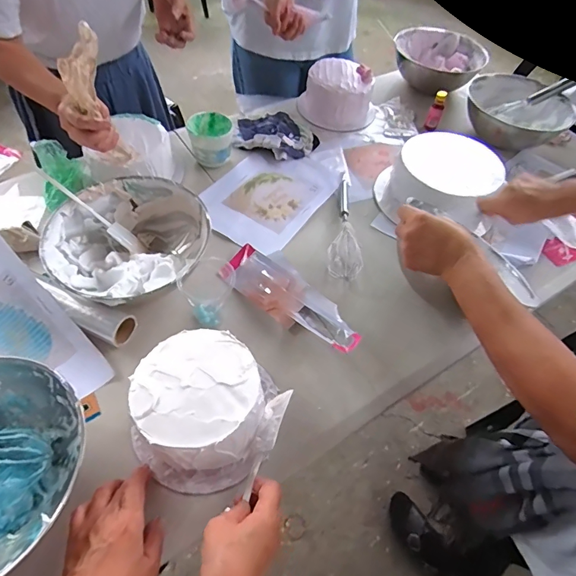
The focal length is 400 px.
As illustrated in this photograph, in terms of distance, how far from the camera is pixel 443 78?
106.8 cm

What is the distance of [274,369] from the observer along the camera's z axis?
1.991 ft

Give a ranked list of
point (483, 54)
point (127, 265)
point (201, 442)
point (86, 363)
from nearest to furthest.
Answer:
point (201, 442), point (86, 363), point (127, 265), point (483, 54)

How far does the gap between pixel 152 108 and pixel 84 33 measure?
588 mm

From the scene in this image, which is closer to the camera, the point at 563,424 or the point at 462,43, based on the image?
the point at 563,424

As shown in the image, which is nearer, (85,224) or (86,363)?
(86,363)

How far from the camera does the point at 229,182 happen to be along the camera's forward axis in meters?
0.843

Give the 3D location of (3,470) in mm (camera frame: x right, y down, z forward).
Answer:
(-346, 222, 489)

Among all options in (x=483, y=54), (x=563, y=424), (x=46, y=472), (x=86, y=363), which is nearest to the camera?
(x=563, y=424)

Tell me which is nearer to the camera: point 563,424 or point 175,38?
point 563,424

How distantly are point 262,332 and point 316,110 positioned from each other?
66.4 centimetres

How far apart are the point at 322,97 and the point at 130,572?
0.986 meters

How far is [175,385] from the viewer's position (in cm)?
48.2

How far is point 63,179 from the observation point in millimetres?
778

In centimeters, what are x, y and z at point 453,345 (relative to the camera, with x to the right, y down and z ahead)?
(26.1, 9.0, 63.1)

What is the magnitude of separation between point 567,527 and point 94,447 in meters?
0.634

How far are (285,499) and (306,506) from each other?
66mm

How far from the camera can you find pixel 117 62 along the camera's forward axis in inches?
36.86

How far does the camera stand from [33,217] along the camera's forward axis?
2.477 feet

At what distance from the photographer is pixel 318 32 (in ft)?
3.626

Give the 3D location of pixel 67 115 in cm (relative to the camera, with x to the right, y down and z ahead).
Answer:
(-32.7, -25.7, 59.7)

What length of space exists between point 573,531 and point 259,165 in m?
0.816

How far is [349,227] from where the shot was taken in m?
0.773
